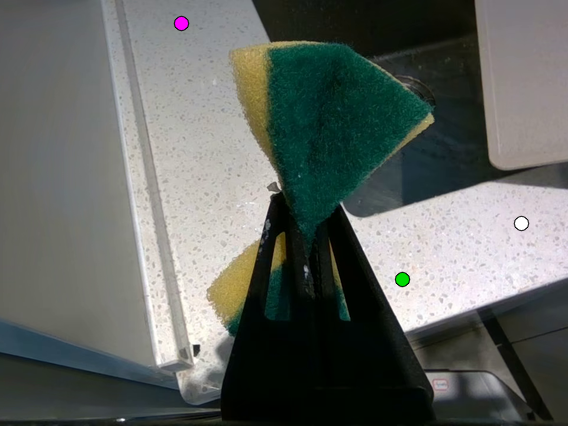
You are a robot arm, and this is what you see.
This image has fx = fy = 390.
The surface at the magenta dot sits 0.471 meters from the camera.
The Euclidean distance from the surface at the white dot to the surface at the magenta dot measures 0.432 meters.
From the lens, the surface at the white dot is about 0.336 meters away.
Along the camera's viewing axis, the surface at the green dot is 0.315 meters out.
